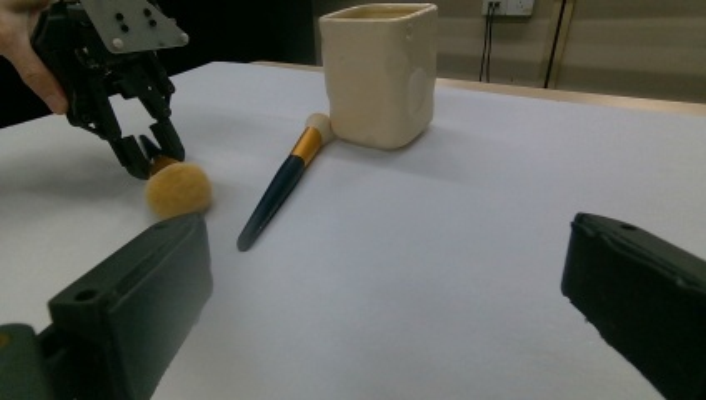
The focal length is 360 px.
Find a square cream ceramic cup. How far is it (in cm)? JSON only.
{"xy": [378, 37], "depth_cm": 26.5}
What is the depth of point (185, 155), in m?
0.355
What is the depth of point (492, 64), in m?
1.440
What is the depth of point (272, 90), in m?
0.504
